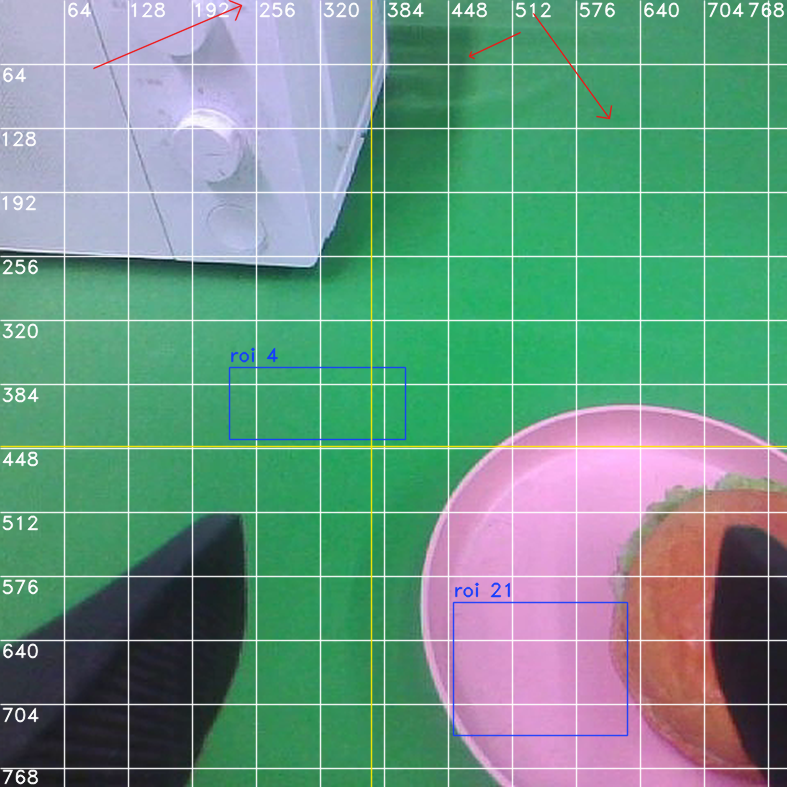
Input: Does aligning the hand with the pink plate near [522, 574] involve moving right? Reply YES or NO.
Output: YES
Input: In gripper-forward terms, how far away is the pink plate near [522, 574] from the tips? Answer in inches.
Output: 8.2
